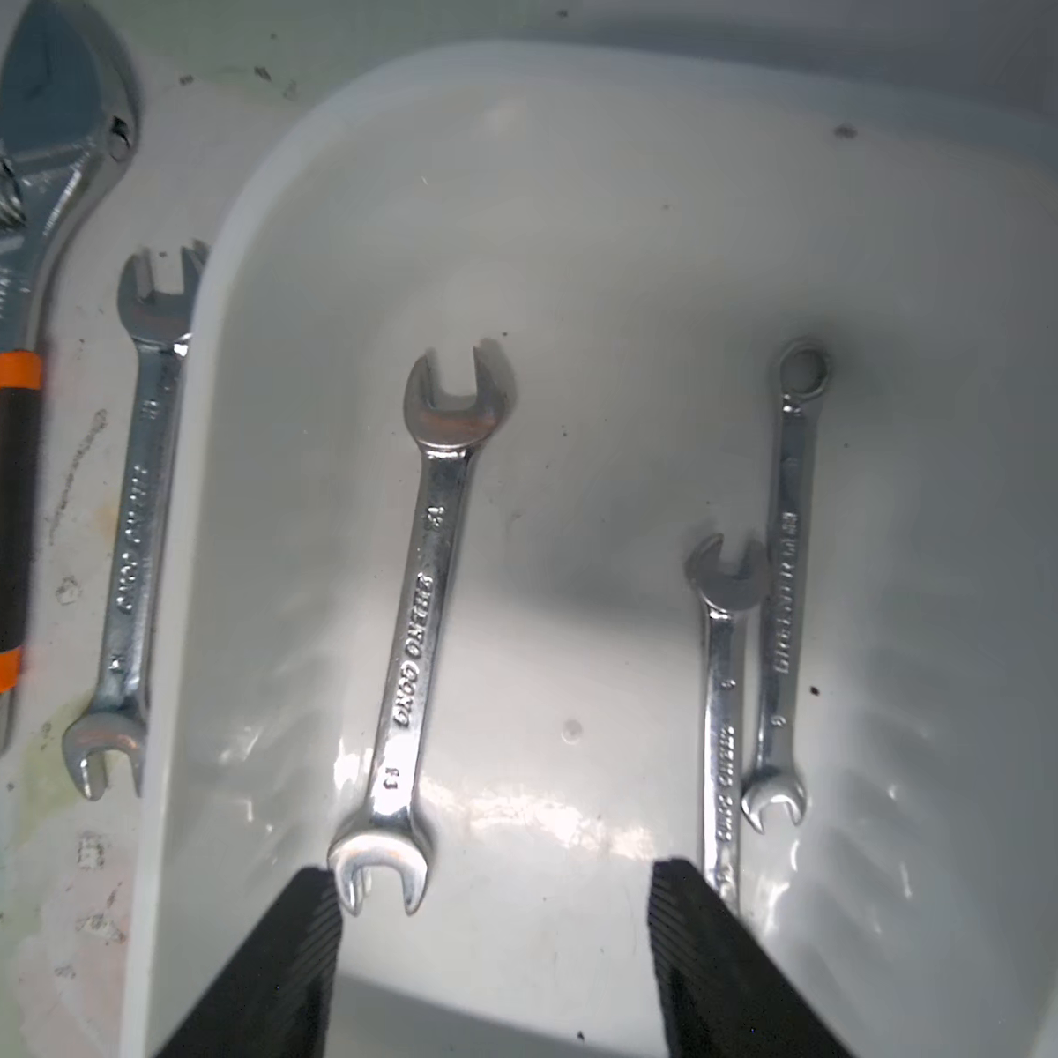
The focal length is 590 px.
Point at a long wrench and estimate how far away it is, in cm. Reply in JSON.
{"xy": [428, 603], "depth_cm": 16.6}
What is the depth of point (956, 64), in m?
0.14
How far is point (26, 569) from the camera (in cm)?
17.6
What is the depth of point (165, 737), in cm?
11.6
